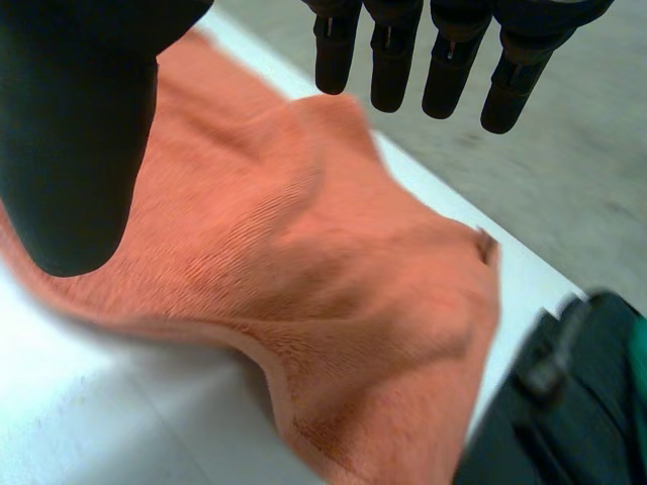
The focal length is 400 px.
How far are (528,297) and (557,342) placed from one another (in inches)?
6.55

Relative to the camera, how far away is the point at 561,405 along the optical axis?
7.84 inches

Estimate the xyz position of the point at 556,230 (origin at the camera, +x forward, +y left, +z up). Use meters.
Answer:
(0.545, -0.326, 0.012)

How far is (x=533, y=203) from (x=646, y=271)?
15.7 cm

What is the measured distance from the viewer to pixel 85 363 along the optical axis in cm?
15.3

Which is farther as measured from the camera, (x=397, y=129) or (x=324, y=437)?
(x=397, y=129)

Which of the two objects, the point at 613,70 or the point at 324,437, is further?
the point at 613,70

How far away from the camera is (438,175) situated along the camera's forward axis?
2.024 feet

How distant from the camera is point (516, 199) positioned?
0.564 m

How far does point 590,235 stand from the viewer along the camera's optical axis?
1.722 feet

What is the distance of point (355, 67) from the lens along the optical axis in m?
0.650

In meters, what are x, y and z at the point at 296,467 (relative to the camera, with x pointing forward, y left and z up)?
(0.163, 0.010, -0.094)

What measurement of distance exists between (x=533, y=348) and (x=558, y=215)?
1.044 feet

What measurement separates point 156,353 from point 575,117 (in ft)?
1.829

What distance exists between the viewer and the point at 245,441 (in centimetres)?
16.0

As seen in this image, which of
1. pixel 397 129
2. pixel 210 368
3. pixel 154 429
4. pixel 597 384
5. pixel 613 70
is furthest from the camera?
pixel 397 129

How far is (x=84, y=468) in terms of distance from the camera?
0.128 metres

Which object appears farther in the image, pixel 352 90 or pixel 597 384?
pixel 352 90

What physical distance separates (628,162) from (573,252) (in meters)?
0.129

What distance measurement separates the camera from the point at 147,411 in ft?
0.495

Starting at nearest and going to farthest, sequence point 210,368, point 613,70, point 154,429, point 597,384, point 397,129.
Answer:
point 154,429 → point 210,368 → point 597,384 → point 613,70 → point 397,129

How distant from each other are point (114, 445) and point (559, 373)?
0.756ft

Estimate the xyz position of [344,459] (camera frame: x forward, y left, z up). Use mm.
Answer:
(175, -11, -97)
